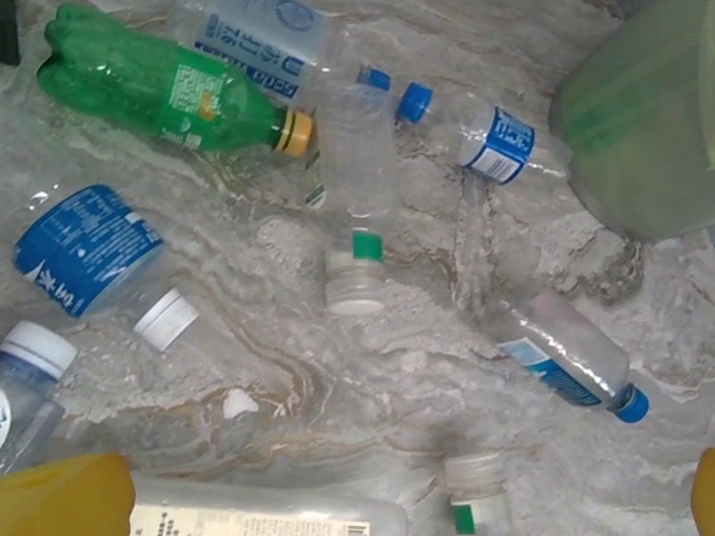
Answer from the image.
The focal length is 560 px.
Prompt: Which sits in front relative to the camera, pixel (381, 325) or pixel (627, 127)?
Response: pixel (381, 325)

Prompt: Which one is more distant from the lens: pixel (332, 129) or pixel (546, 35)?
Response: pixel (546, 35)

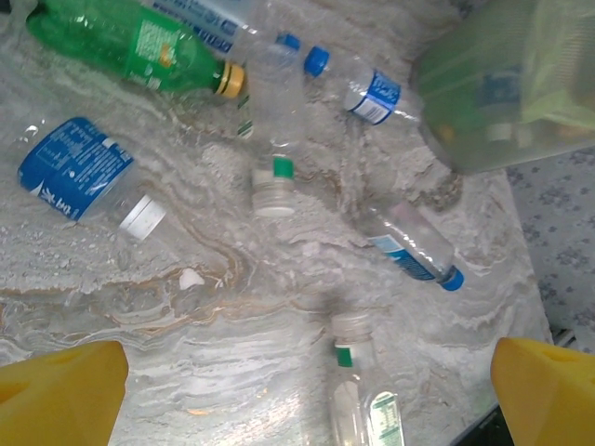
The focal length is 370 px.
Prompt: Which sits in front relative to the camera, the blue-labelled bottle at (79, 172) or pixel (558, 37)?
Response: the blue-labelled bottle at (79, 172)

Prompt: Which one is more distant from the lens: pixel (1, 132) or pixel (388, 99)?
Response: pixel (388, 99)

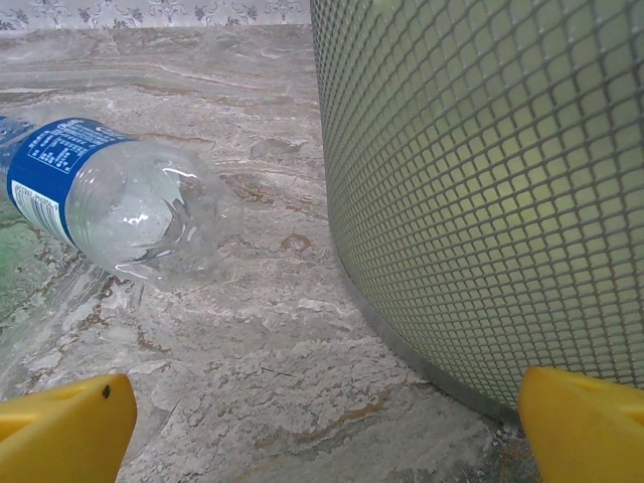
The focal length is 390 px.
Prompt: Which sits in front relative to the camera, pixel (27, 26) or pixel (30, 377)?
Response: pixel (30, 377)

